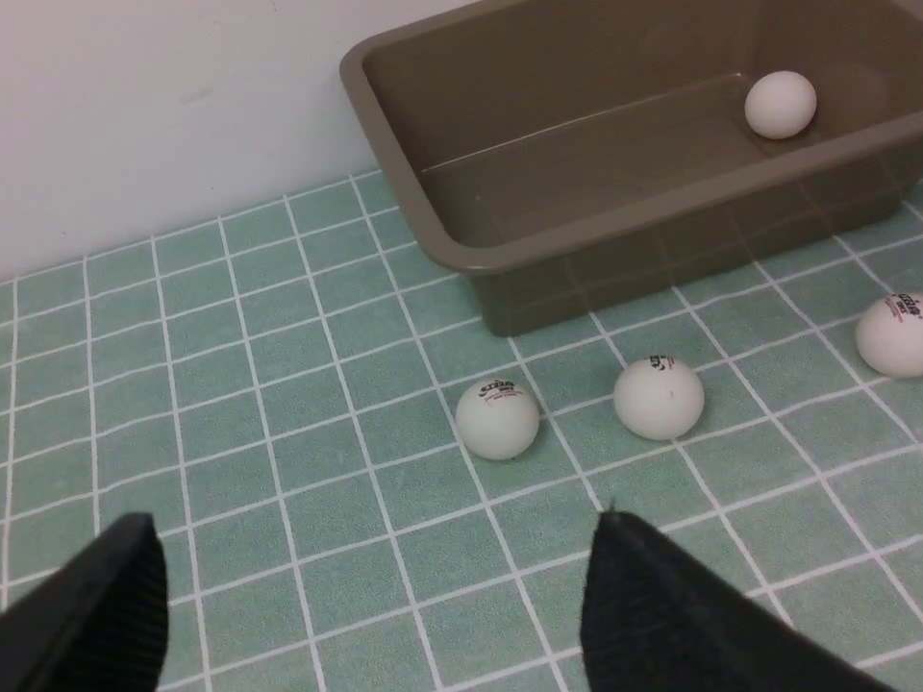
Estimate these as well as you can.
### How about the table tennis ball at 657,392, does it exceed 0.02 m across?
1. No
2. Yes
2

